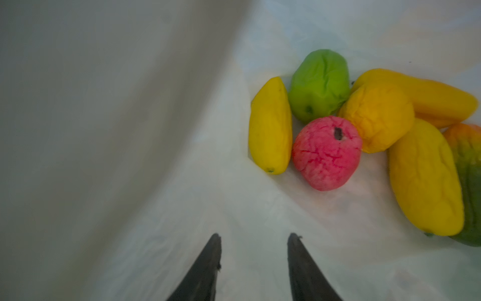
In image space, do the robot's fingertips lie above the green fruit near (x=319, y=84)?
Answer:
no
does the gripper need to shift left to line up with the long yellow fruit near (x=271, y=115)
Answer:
no
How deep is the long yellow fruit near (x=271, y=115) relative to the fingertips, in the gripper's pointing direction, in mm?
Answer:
120
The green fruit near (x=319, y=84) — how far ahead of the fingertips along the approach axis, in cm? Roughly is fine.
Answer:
14
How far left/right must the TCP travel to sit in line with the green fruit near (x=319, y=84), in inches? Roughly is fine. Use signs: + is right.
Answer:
3
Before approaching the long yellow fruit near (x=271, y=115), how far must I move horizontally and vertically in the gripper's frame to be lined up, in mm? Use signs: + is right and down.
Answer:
22, -31
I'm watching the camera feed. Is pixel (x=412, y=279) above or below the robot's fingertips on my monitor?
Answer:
below
